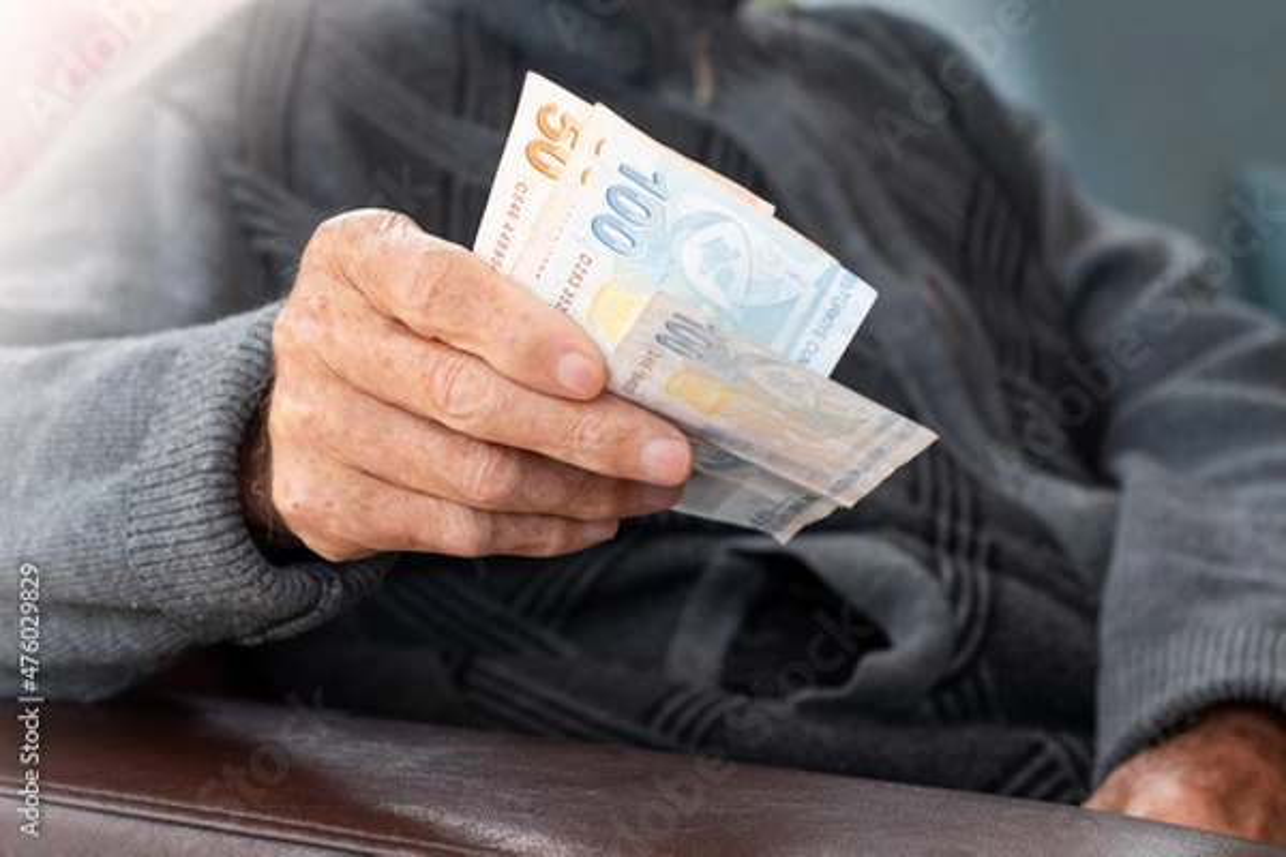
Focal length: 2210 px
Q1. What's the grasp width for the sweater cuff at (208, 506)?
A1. 9.5 centimetres.

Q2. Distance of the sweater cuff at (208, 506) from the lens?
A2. 65.8 centimetres.

